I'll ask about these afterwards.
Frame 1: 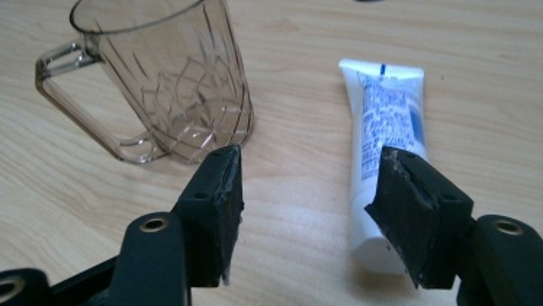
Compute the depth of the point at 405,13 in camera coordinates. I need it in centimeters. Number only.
29.6
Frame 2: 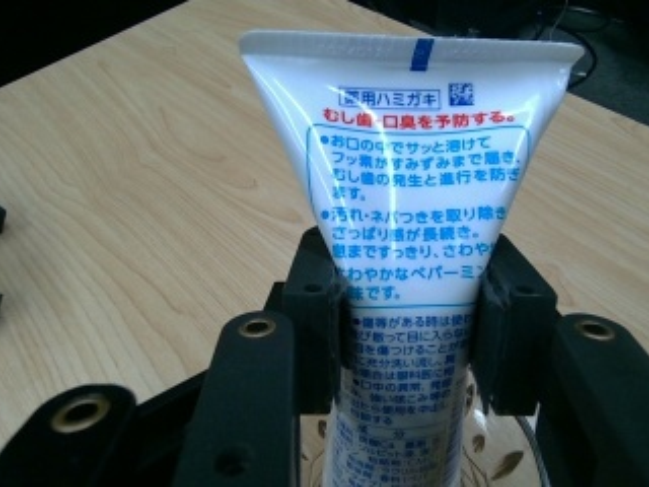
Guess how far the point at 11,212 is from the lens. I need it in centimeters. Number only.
34.2
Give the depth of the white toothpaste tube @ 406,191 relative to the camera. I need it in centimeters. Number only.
8.0
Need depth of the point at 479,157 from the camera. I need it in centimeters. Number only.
8.0
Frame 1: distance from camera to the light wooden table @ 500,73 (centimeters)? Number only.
22.5
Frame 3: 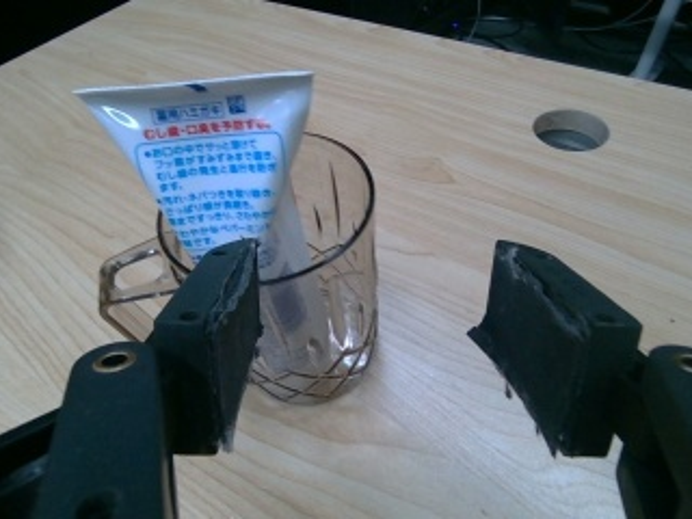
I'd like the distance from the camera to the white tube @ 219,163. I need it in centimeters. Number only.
12.4
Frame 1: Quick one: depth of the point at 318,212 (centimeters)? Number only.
17.8
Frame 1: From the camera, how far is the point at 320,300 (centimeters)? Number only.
14.8
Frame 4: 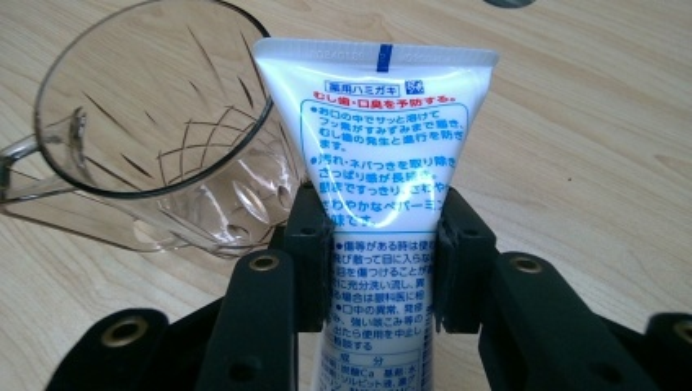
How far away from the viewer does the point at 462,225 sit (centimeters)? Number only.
7.8
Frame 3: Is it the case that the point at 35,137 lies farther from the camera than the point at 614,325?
yes
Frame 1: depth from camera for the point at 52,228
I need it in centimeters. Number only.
20.3
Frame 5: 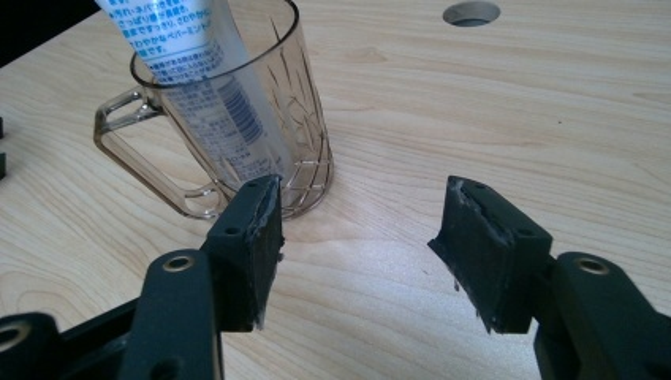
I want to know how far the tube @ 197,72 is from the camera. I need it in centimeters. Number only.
12.9
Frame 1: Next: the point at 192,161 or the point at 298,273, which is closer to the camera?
point at 298,273
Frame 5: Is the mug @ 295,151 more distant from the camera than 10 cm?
yes
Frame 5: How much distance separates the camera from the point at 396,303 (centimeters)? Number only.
16.2
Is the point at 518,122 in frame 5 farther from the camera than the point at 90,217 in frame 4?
yes
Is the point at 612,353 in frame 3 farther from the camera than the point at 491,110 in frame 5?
no
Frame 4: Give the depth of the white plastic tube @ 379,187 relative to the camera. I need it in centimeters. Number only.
8.3
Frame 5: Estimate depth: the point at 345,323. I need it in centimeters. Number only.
16.1
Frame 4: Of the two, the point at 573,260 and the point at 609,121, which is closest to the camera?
point at 573,260
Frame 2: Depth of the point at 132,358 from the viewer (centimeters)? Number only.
25.6
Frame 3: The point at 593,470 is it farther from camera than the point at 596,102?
no
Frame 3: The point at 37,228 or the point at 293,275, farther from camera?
point at 37,228
